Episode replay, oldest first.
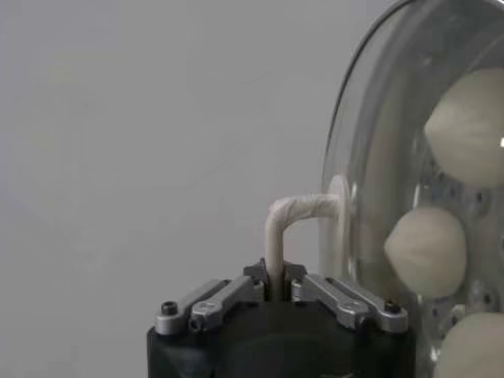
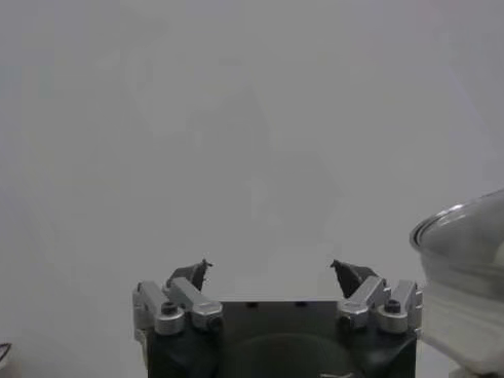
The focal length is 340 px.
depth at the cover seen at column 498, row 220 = 0.318 m
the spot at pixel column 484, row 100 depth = 0.560 m
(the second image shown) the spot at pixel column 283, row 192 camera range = 0.561 m
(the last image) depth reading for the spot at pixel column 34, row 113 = 0.550 m
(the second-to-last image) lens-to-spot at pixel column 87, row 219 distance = 0.546 m
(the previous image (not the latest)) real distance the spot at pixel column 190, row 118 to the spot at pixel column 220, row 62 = 0.108 m
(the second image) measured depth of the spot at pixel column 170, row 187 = 0.558 m
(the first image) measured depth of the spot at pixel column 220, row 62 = 0.567 m
